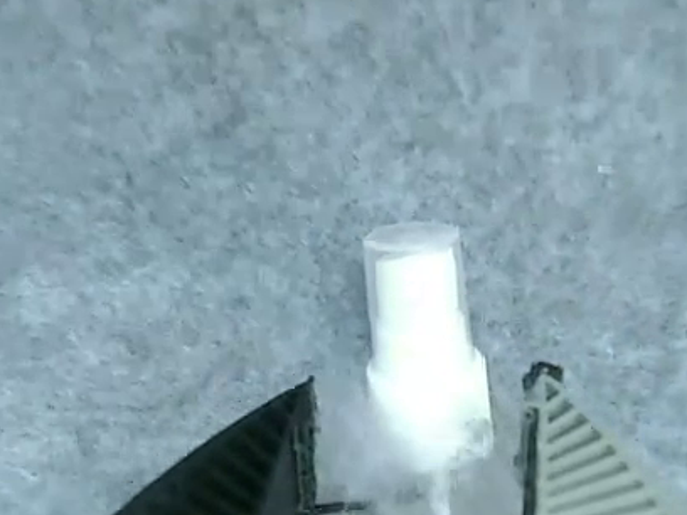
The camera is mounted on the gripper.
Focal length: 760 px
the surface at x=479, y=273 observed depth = 5.7 inches.
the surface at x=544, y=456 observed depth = 4.1 inches.
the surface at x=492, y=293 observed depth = 5.7 inches.
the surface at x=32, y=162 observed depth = 5.8 inches.
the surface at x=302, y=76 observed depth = 5.3 inches.
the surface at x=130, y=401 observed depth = 6.3 inches.
